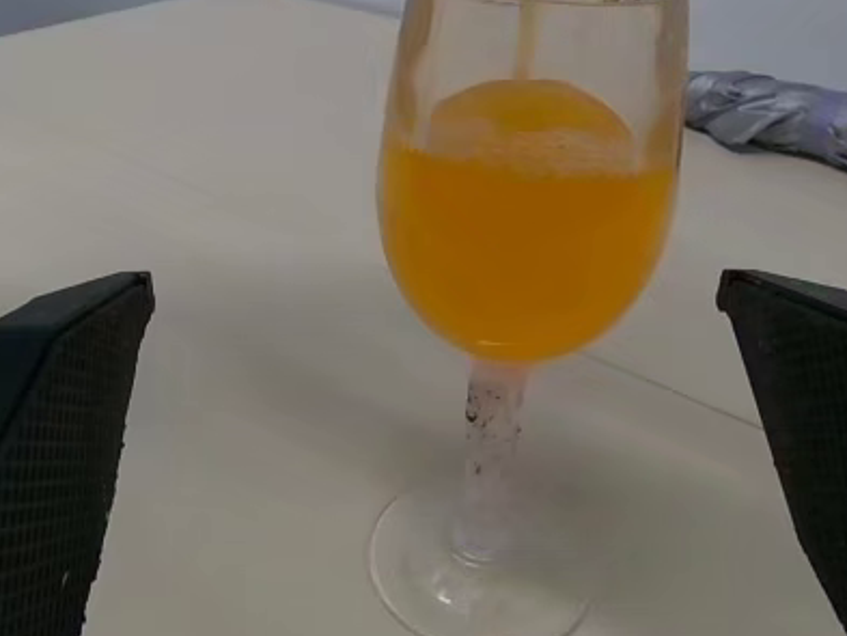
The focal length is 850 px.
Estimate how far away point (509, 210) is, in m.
0.182
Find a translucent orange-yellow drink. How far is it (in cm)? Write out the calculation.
Position in the image: (526, 216)
Opposite edges: (382, 220), (669, 220)
Apparent size = 669 - 382 = 287 px
Real size: about 6.7 cm
Distance = focal length * real size / apparent size = 850 * 6.7 / 287 = 19.8 cm
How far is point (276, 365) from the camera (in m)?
0.343
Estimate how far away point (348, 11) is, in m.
0.850
